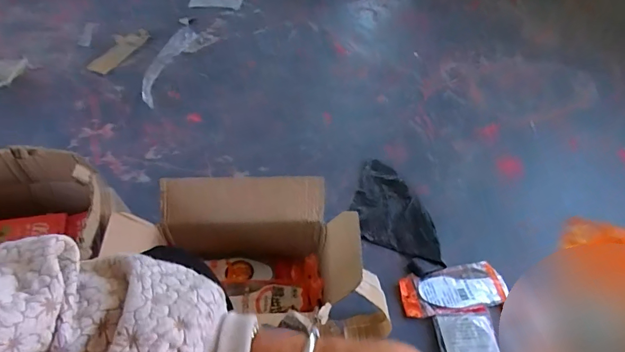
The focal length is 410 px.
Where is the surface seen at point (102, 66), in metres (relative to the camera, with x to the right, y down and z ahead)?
(-0.643, -0.337, 1.260)

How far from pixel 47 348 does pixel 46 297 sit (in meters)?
0.03

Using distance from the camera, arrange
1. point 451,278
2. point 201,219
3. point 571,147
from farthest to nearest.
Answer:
1. point 571,147
2. point 451,278
3. point 201,219

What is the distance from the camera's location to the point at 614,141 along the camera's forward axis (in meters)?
1.12

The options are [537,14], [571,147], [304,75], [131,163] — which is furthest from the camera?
[537,14]

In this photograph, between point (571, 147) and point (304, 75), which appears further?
point (304, 75)

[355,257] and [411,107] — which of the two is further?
[411,107]

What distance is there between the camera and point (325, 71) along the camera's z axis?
136.9 centimetres

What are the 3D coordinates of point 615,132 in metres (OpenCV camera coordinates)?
(0.847, -0.122, 1.149)

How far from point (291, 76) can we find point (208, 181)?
0.74m

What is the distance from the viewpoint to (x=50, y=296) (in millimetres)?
257

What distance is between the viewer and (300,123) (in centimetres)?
116.7

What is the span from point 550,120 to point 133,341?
1.26 metres

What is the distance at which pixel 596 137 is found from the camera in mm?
1134

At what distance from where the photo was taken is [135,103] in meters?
1.13

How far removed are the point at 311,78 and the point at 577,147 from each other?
789mm

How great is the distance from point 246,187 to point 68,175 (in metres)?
0.32

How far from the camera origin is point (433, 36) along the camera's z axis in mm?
1466

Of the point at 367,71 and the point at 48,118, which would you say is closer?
the point at 48,118

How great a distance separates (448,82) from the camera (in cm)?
129.7

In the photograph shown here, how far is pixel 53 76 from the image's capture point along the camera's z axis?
1.18m

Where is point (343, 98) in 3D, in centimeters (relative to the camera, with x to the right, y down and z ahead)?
(9.9, -24.6, 131.3)

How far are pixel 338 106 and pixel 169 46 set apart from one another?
555mm
